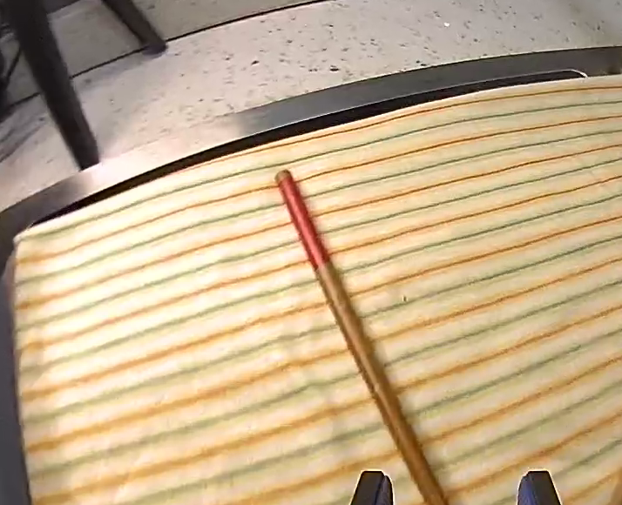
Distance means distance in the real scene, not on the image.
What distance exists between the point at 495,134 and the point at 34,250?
201 mm

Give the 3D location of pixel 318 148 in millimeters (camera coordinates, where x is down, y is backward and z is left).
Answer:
(-43, -222, -2)

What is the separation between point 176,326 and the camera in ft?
0.607

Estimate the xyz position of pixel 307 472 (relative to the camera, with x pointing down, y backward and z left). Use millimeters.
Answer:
(67, -156, 3)

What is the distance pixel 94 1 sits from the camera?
29.0cm

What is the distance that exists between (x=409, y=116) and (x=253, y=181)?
0.072 meters

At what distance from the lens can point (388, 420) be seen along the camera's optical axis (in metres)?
0.161

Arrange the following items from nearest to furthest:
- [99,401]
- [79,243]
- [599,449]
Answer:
[599,449] < [99,401] < [79,243]

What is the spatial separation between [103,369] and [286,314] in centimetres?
6.9

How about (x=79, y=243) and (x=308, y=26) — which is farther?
(x=308, y=26)

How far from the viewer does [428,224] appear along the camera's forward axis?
0.653 ft

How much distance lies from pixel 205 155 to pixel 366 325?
0.141 metres

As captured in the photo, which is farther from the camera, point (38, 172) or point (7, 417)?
point (38, 172)

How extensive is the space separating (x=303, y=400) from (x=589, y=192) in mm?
143

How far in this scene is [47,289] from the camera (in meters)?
0.196

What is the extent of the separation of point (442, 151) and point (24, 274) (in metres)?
0.179

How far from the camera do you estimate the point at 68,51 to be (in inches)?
12.26

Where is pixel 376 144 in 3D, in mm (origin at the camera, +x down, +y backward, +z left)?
(-46, -220, -26)

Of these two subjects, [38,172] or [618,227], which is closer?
[618,227]

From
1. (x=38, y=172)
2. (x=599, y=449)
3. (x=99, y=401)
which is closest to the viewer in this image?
(x=599, y=449)

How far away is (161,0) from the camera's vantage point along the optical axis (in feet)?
1.008

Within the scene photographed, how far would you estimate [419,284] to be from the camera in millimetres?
185

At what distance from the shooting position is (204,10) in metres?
0.323
